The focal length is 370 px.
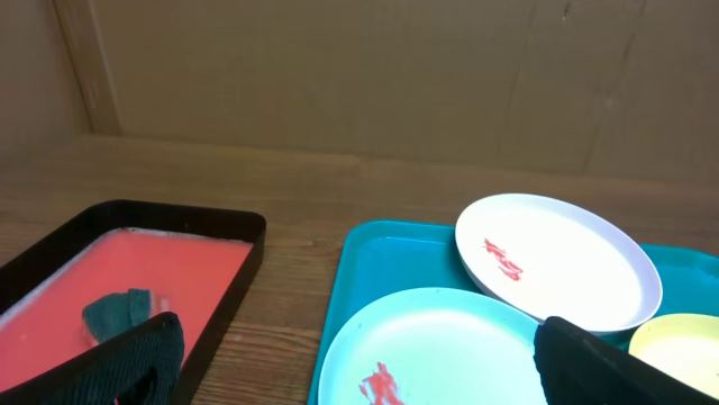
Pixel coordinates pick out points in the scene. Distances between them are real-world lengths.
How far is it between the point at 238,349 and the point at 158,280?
0.367 ft

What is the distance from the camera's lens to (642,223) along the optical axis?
46.9cm

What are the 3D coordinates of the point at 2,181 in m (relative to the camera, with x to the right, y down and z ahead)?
(-0.487, -0.030, 0.490)

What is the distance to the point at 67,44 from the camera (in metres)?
0.58

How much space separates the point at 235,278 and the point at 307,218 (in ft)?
0.52

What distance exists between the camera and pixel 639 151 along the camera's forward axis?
0.57m

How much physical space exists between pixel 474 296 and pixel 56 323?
1.104 ft

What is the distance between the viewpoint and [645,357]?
278 millimetres

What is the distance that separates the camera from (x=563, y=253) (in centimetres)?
38.2

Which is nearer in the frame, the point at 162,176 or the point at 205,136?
the point at 162,176

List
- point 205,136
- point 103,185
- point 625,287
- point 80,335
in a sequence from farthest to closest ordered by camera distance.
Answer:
point 205,136 > point 103,185 > point 625,287 > point 80,335

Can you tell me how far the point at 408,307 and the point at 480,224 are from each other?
0.14 metres

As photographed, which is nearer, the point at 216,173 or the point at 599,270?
the point at 599,270

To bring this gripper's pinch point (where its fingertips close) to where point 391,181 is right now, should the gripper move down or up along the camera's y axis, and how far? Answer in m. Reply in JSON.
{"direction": "up", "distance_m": 0.066}

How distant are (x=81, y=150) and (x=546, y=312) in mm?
701

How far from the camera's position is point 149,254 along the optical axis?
1.184 ft

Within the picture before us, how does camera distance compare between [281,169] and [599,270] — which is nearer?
[599,270]

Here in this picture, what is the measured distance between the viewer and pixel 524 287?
339 mm

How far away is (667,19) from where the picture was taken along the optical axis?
1.585 feet

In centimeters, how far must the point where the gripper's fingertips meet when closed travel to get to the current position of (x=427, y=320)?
22.2

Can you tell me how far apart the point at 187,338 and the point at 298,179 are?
291 millimetres

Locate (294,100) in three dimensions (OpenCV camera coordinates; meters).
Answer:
(-0.108, -0.167, 0.590)

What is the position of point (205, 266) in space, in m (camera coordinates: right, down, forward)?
(-0.151, 0.060, 0.351)

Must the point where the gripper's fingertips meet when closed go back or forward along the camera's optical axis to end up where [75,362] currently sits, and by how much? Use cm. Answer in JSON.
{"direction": "back", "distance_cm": 3.0}

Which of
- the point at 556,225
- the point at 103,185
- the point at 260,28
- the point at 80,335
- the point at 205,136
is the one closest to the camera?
the point at 80,335

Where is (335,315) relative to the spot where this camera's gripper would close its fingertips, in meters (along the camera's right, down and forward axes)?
(-0.021, 0.058, 0.206)

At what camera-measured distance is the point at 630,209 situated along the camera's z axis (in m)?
0.50
